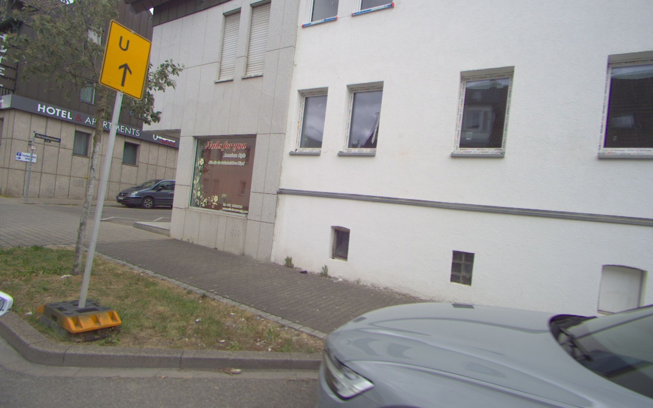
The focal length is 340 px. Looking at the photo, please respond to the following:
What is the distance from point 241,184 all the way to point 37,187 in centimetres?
1542

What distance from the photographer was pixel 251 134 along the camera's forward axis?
26.2 feet

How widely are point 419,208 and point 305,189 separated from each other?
2486 millimetres

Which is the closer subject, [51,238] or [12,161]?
[51,238]

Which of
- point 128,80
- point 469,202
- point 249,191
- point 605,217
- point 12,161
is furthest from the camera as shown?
point 12,161

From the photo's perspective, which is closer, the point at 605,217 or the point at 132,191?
the point at 605,217

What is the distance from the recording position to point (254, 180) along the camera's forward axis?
7.83 m

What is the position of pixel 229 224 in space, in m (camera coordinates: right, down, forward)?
(-2.41, 0.26, 8.22)

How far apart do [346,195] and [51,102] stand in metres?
19.0

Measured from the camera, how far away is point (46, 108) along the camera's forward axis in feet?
56.3

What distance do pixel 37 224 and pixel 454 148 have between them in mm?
11274

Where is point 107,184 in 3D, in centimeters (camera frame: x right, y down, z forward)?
(-1324, -166, 2012)

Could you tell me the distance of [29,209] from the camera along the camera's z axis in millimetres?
12969

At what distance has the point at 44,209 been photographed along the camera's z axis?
44.3 ft

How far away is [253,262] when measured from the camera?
7.50 metres

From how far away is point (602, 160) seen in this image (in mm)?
4633

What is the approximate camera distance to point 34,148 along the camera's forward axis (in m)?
15.9

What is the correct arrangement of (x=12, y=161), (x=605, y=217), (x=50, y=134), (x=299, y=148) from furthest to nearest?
(x=50, y=134), (x=12, y=161), (x=299, y=148), (x=605, y=217)

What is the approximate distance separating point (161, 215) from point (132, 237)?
7.78 meters

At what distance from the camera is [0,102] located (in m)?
16.7

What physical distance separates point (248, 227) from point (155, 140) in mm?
17858

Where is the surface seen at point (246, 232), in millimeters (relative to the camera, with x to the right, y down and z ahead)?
(-1929, 427, 7887)

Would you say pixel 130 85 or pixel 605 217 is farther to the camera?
pixel 605 217
